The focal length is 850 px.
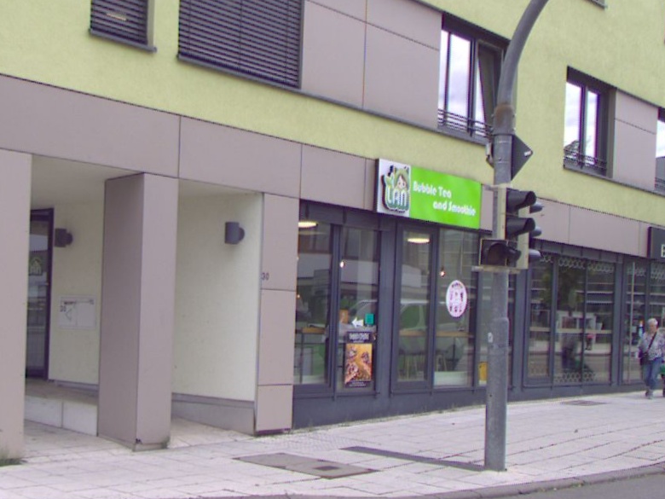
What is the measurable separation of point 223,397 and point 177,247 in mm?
2185

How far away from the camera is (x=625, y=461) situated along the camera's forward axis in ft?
32.5

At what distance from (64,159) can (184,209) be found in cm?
273

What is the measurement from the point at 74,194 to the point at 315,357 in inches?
200

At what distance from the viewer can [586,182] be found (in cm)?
1781

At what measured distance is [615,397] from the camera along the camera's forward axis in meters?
17.2

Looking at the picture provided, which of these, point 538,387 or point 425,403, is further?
point 538,387

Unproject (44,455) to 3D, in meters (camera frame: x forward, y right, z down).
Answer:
(8.79, -3.14, 2.16)

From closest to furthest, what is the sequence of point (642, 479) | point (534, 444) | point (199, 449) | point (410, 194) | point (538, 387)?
point (642, 479)
point (199, 449)
point (534, 444)
point (410, 194)
point (538, 387)

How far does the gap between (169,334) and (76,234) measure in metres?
3.69

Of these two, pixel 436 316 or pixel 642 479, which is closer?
pixel 642 479

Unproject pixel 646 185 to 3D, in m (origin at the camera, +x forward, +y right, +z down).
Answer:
(19.86, 6.70, -1.28)

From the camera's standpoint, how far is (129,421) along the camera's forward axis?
9807 mm

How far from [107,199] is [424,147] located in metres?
5.61

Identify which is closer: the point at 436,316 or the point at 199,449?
the point at 199,449

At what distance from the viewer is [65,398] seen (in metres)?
10.7

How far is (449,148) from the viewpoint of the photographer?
14.5 metres

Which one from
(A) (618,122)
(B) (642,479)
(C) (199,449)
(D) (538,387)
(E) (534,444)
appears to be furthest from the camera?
(A) (618,122)

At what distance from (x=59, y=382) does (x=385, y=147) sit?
20.0 ft

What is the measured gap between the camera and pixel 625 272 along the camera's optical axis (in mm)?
19498

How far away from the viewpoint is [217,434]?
10787 millimetres

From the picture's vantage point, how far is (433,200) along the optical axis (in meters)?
14.0

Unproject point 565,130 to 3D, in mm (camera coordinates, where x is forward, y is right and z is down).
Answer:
(20619, 5175, -2558)
